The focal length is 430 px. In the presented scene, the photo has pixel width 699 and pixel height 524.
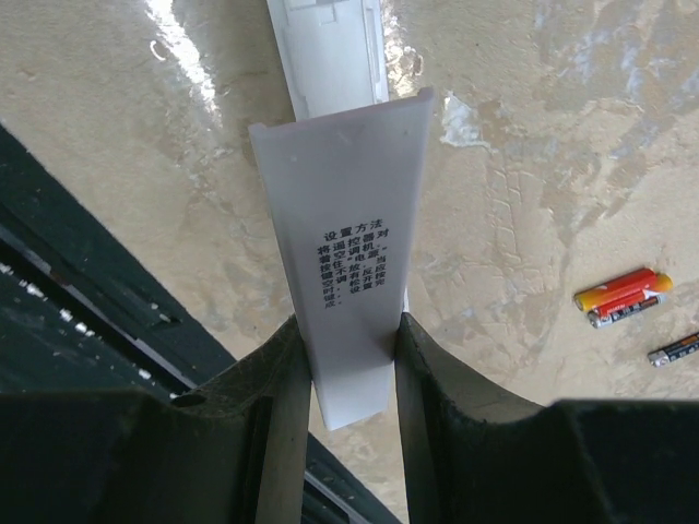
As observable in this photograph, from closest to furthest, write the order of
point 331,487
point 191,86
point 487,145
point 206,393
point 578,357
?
point 206,393
point 191,86
point 487,145
point 578,357
point 331,487

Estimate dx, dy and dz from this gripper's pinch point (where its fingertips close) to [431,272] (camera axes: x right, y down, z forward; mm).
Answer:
(38, -16, 63)

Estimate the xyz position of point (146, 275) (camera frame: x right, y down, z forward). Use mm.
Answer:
(-90, 3, 182)

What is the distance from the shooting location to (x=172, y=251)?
17.6 centimetres

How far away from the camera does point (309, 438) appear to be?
95 mm

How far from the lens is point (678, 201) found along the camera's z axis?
0.213 meters

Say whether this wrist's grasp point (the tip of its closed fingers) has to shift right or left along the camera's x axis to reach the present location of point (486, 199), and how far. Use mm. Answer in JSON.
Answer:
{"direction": "right", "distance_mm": 58}

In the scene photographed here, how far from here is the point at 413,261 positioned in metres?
0.205

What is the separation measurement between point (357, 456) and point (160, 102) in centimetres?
27.9

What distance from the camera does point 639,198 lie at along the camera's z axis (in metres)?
0.206

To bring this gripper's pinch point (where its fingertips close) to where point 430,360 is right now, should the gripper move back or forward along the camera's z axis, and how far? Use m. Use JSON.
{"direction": "back", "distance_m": 0.053}

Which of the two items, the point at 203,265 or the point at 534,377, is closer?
the point at 203,265

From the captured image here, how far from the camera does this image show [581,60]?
0.156 metres

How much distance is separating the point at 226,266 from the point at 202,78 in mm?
79

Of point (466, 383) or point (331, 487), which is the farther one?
point (331, 487)

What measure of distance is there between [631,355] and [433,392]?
291 mm

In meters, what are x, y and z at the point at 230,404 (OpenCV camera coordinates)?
(-0.021, 0.023, 0.071)

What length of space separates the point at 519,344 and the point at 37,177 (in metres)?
0.256

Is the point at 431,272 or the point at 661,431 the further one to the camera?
the point at 431,272

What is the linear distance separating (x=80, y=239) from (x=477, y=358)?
0.726ft

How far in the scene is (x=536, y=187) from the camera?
0.190 m

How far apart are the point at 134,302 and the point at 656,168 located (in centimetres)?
24.5

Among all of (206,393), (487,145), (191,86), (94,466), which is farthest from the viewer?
(487,145)

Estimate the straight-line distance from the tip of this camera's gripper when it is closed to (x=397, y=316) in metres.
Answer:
0.030

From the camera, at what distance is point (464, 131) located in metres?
0.166

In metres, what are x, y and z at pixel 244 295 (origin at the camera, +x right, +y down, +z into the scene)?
(-0.053, 0.012, 0.199)

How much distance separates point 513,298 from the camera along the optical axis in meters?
0.238
